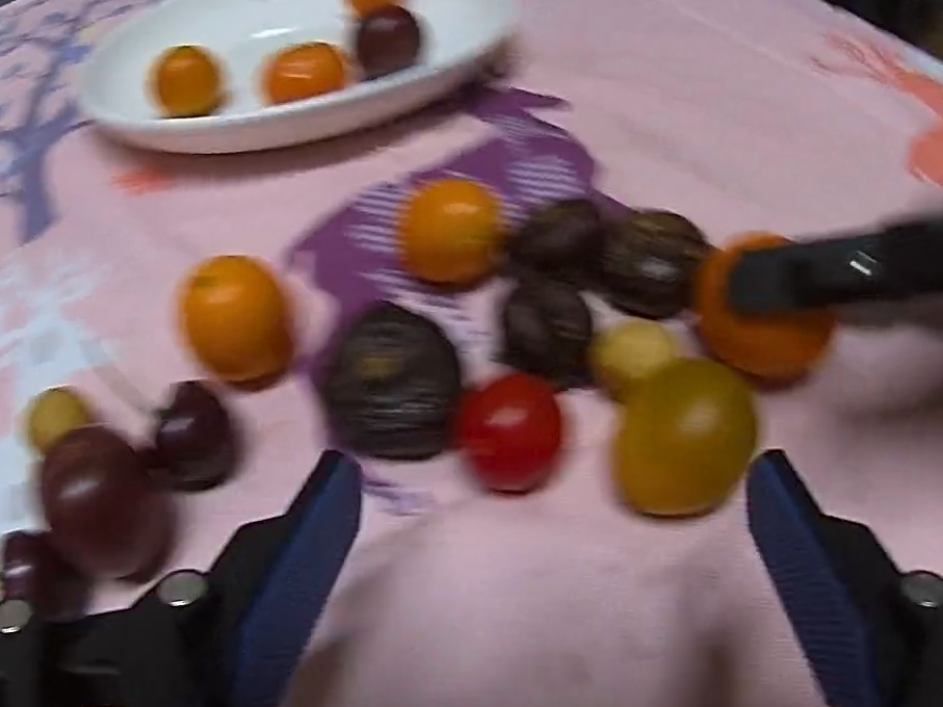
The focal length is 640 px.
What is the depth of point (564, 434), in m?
0.158
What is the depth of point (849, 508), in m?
0.160
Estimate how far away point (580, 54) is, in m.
0.352
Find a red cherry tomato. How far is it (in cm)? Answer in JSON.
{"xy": [507, 429], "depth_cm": 15.2}
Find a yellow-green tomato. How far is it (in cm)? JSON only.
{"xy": [686, 435], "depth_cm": 14.6}
